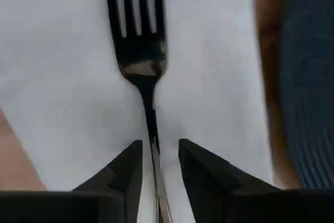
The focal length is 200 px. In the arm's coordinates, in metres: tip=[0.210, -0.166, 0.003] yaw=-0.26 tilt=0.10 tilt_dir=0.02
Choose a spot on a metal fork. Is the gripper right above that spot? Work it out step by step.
Metal fork: at (141, 62)
Spot straight below the gripper: (158, 140)
Error right in the image ≈ -0.009 m
Error up in the image ≈ 0.045 m
Image right, in the arm's axes = (cos(yaw), sin(yaw)) = (cos(-0.26), sin(-0.26)) = (0.966, -0.257)
Image up, in the arm's axes = (-sin(yaw), cos(yaw)) = (0.257, 0.966)
Move = error right × image right + error up × image up = -0.009 × (0.966, -0.257) + 0.045 × (0.257, 0.966) = (0.003, 0.046) m
New position = tip + move = (0.210, -0.166) + (0.003, 0.046) = (0.213, -0.120) m
Distance to move = √(0.003² + 0.046²) = 0.046 m
Lined up (within 0.02 m)? 0.046 ≥ 0.02, so no
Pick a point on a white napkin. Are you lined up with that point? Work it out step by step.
White napkin: at (68, 93)
Spot straight below the gripper: (158, 140)
Error right in the image ≈ -0.050 m
Error up in the image ≈ 0.029 m
Image right, in the arm's axes = (cos(yaw), sin(yaw)) = (cos(-0.26), sin(-0.26)) = (0.966, -0.257)
Image up, in the arm's axes = (-sin(yaw), cos(yaw)) = (0.257, 0.966)
Move = error right × image right + error up × image up = -0.050 × (0.966, -0.257) + 0.029 × (0.257, 0.966) = (-0.041, 0.041) m
New position = tip + move = (0.210, -0.166) + (-0.041, 0.041) = (0.169, -0.125) m
Distance to move = √((-0.041)² + 0.041²) = 0.058 m
Lined up (within 0.02 m)? 0.058 ≥ 0.02, so no
